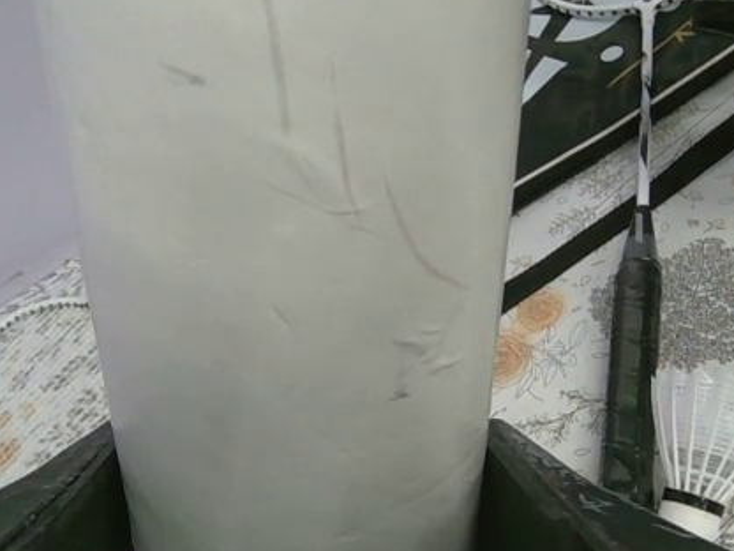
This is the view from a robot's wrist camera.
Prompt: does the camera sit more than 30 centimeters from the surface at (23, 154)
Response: yes

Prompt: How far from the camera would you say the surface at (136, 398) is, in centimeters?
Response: The surface at (136, 398) sits about 9.8 centimeters away.

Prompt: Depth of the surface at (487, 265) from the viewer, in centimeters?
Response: It's 9.8 centimeters away.

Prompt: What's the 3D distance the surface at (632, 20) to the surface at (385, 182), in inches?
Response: Close to 23.2 inches.

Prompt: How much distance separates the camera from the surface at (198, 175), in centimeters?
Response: 8.0 centimeters, roughly.

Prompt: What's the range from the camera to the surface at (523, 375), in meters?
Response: 0.449 meters, roughly.

